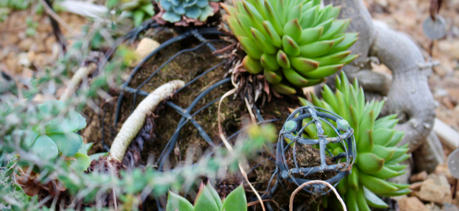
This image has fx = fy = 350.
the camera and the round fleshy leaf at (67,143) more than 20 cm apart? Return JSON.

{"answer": true}

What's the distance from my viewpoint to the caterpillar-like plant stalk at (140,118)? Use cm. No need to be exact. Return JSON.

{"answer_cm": 42}

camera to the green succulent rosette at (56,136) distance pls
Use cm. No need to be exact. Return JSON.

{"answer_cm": 33}

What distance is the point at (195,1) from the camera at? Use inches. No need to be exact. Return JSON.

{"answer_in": 19}

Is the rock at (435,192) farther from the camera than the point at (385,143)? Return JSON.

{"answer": true}

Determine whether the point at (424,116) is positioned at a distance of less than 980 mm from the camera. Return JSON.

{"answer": true}

